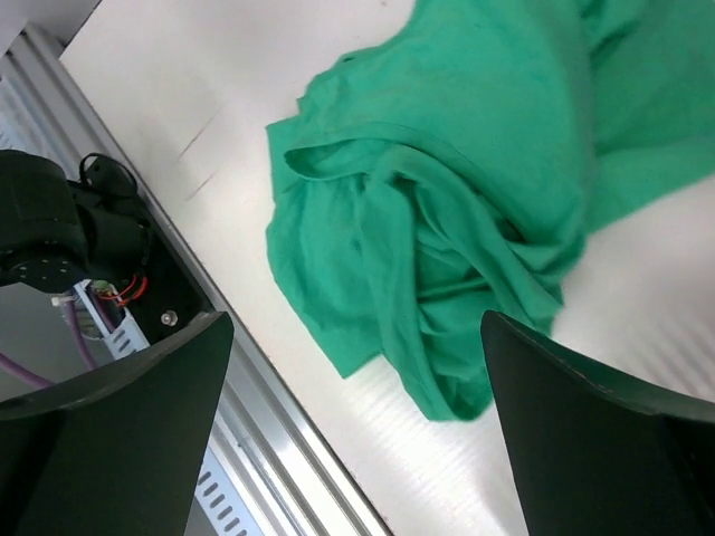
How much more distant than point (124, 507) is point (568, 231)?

0.151 meters

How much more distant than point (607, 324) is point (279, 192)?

0.060 meters

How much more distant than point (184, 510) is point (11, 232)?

0.153 meters

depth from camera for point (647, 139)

0.268 meters

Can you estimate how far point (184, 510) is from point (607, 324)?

0.268 meters

